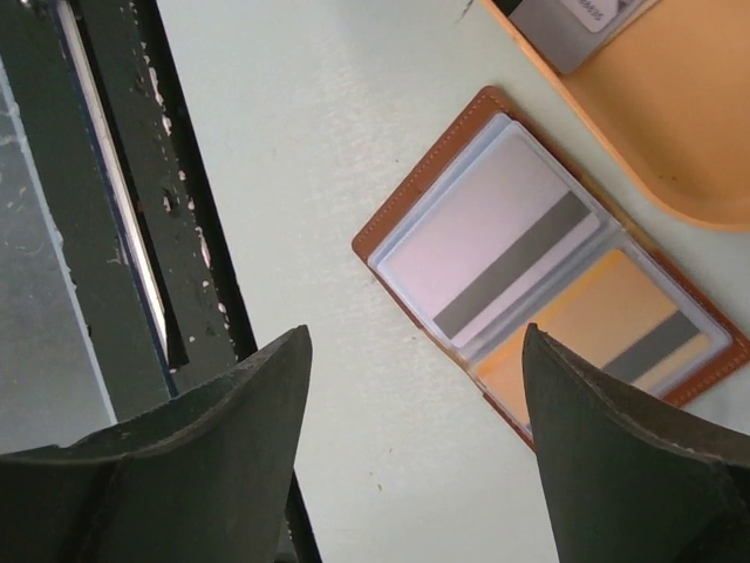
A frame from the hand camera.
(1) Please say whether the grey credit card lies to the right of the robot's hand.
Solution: yes
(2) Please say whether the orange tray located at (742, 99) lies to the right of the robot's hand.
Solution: yes
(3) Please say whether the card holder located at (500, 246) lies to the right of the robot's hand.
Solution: yes
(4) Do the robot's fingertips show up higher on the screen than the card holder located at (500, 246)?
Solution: No.
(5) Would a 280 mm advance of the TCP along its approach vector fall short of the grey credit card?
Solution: no
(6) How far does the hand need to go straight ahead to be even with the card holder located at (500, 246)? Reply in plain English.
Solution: For the fingertips to be even with the card holder located at (500, 246), the arm must advance 71 mm.
